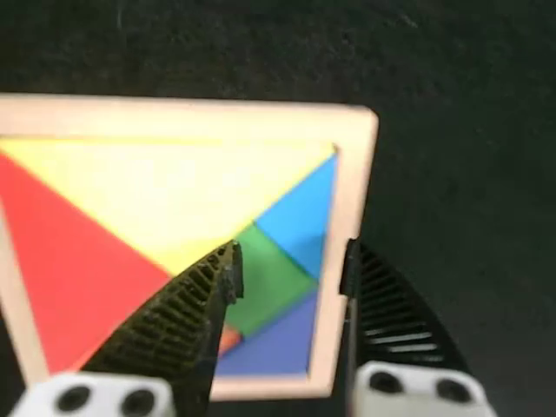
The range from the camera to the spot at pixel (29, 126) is 115 millimetres.
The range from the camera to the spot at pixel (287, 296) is 155 millimetres.
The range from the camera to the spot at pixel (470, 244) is 162 millimetres.
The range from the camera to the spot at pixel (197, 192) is 130 millimetres.
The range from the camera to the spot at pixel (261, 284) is 150 millimetres.
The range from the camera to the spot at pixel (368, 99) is 128 millimetres.
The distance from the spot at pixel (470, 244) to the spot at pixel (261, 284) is 87 millimetres.
